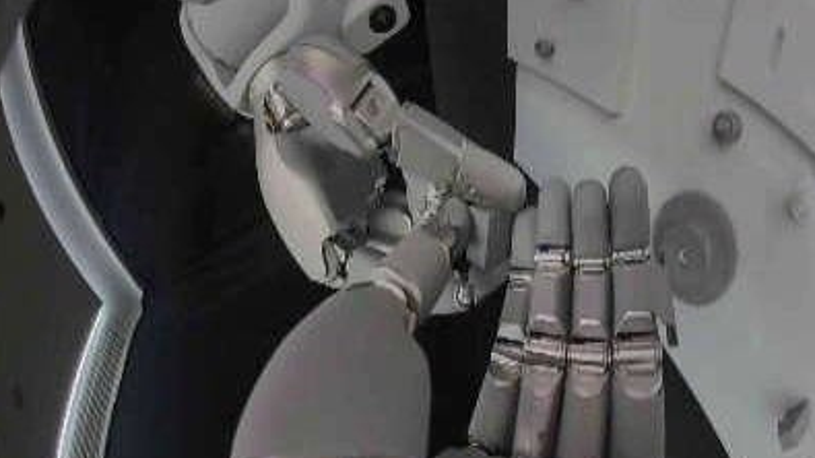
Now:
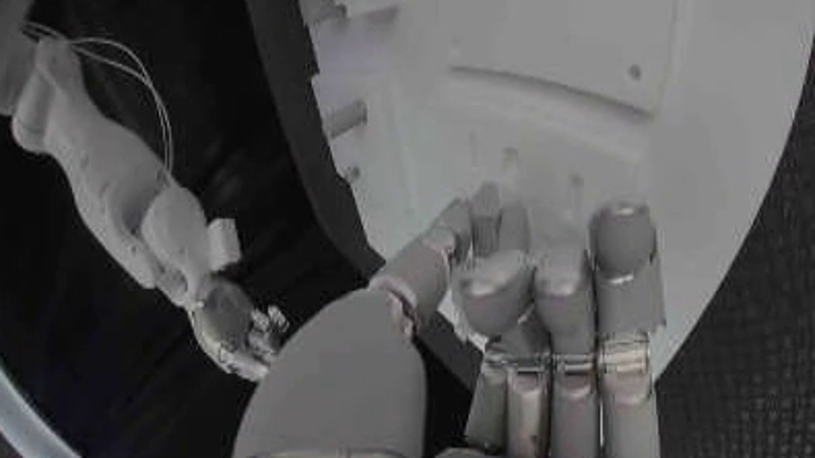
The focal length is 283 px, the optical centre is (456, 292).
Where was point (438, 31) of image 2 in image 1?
out of view
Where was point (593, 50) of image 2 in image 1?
out of view
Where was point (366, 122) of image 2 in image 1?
out of view
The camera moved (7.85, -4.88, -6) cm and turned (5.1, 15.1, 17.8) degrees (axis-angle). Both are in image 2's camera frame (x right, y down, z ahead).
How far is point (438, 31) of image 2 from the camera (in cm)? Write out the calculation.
Same point in image 1: out of view, so can't triangulate
Depth by eye ≈ 13.5 cm
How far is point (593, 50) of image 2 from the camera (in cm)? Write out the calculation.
Same point in image 1: out of view, so can't triangulate
Depth by eye ≈ 8.1 cm
